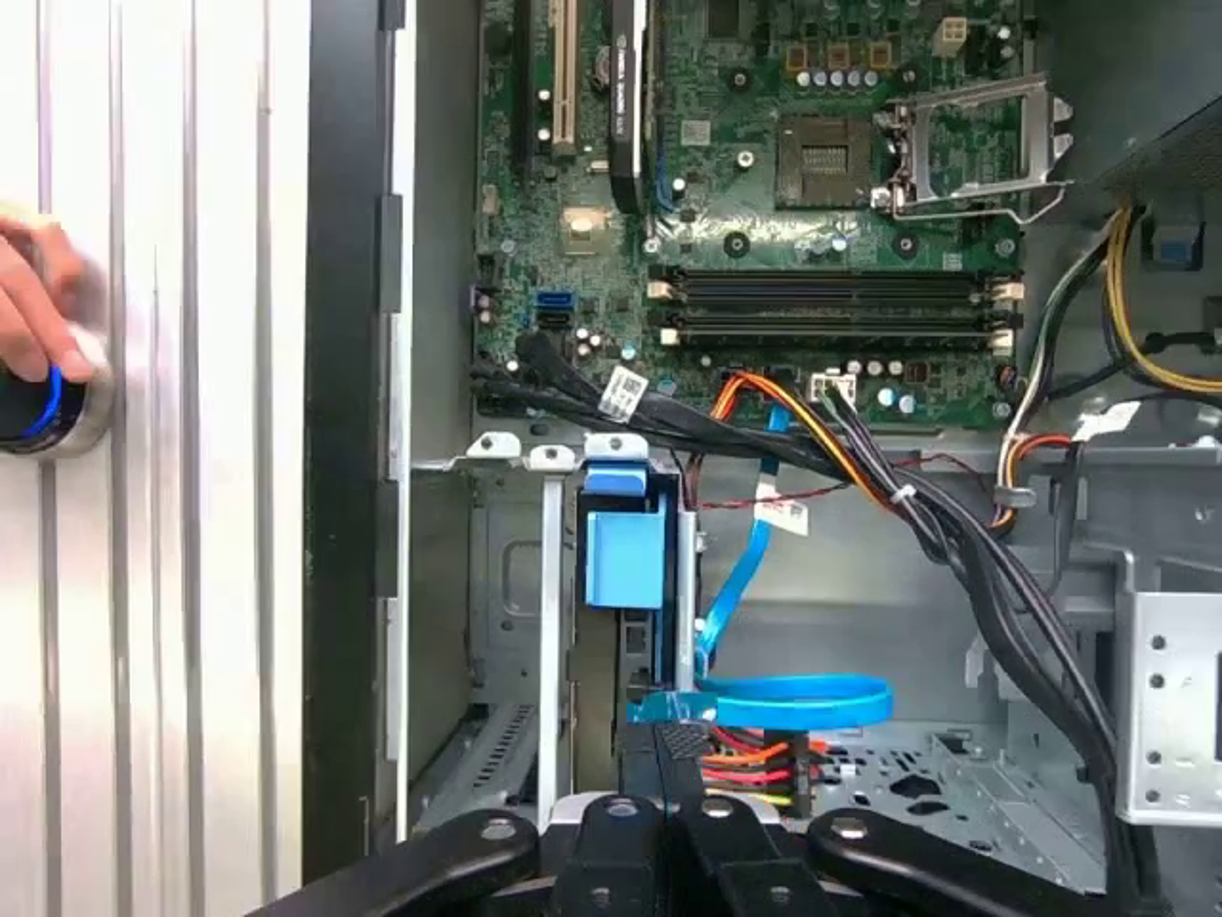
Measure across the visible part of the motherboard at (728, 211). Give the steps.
Actual size ~ 23.7 cm
Edge pixels: (478, 206), (1008, 217)
Size in pixels = sqrt((1008 - 478)**2 + (217 - 206)**2) = 530 px
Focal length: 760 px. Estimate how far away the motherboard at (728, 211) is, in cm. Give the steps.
Depth = focal length * actual size / size in pixels = 760 * 23.7 / 530 = 34.0 cm
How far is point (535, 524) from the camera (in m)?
0.368
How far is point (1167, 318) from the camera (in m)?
0.338
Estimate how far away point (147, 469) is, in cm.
38.9
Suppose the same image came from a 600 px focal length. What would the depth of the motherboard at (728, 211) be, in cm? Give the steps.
Depth = focal length * actual size / size in pixels = 600 * 23.7 / 530 = 26.8 cm
